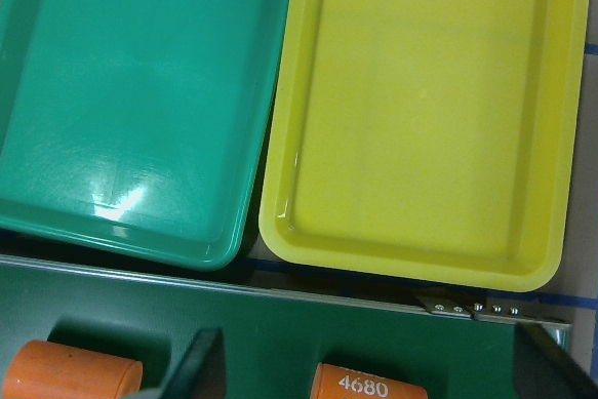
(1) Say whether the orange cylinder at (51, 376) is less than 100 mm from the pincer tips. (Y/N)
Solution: N
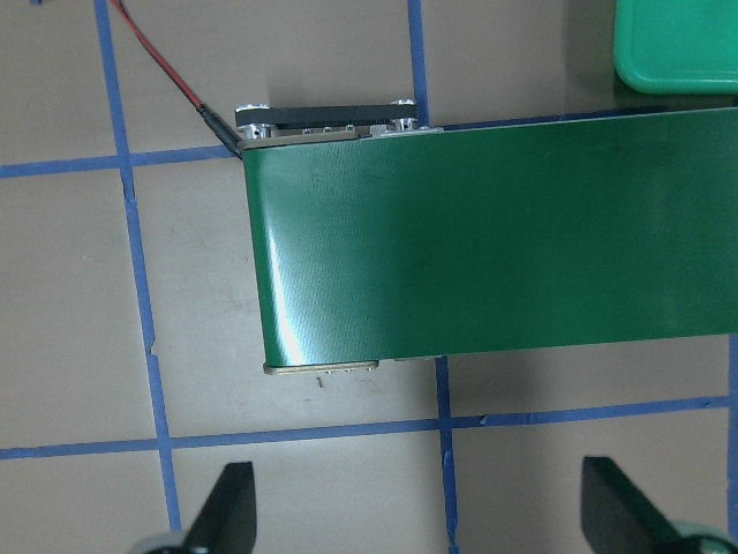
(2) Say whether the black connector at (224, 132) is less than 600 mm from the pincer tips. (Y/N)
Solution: Y
